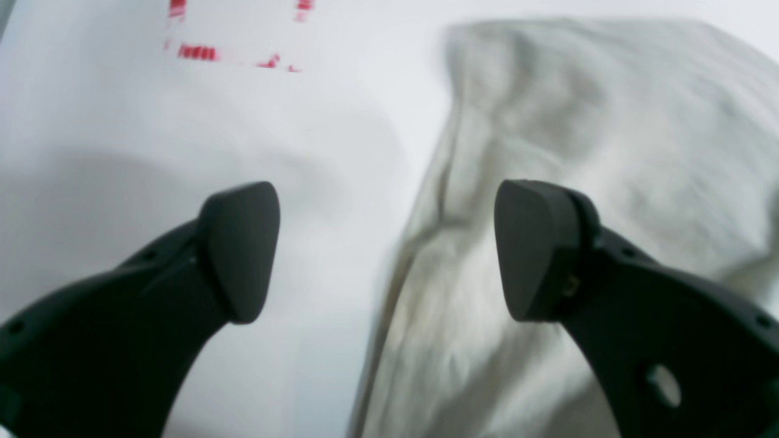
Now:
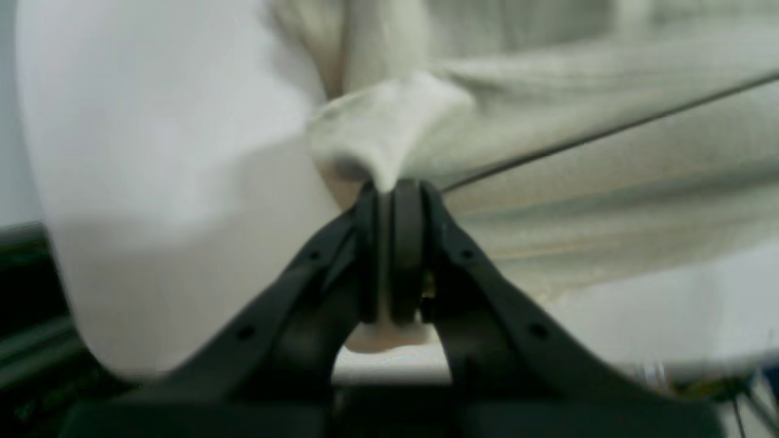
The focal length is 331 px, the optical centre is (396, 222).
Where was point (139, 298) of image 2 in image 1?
out of view
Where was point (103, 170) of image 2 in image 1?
out of view
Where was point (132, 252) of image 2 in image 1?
out of view
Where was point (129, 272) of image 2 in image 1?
out of view
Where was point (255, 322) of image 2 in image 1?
on the gripper
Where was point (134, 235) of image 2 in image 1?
out of view
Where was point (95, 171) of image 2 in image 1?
out of view
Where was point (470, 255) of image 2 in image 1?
on the gripper
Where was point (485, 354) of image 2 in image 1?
on the gripper
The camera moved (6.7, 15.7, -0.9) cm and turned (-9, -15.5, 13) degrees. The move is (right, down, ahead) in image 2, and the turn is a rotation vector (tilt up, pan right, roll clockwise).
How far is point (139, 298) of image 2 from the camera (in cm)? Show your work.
Same point in image 1: out of view, so can't triangulate
Depth ≈ 27.7 cm
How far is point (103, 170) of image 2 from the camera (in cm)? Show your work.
Same point in image 1: out of view, so can't triangulate
Depth ≈ 26.4 cm
